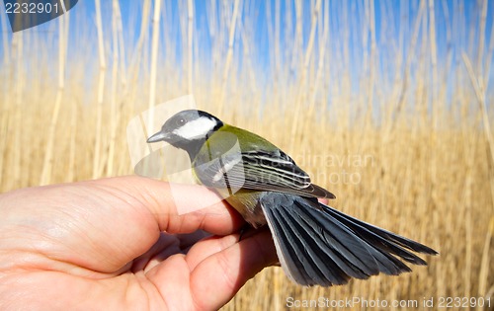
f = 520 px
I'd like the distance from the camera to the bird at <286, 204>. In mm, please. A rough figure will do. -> roughly 228 mm
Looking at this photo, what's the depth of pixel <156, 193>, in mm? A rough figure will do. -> roughly 222 mm
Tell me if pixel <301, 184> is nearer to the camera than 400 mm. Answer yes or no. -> yes
